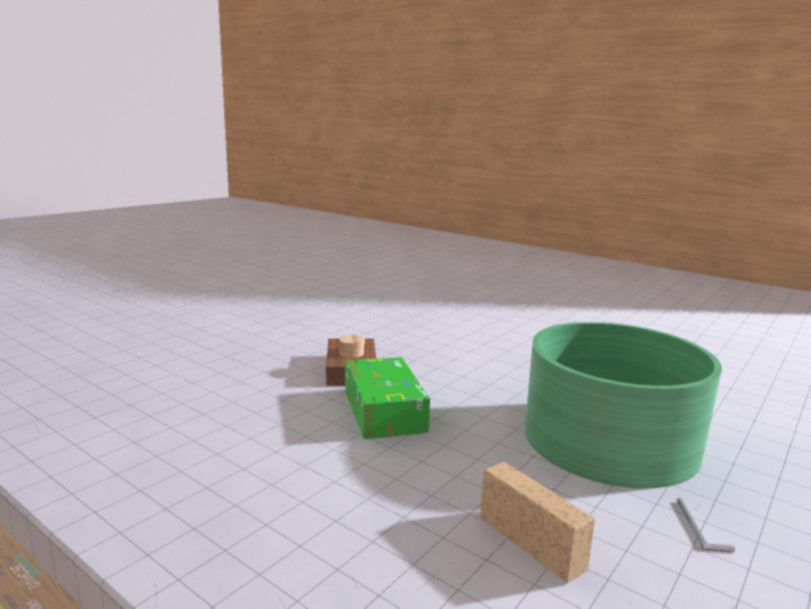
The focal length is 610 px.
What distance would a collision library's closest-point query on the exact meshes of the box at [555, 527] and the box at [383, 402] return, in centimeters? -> 9 centimetres
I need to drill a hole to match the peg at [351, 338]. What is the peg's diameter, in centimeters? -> 2 centimetres
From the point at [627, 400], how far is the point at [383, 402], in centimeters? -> 15 centimetres
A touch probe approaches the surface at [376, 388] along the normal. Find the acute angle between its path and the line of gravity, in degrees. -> 0°
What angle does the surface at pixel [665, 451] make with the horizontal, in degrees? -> 89°
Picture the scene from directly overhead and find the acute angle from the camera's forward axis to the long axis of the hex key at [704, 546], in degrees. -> 4°
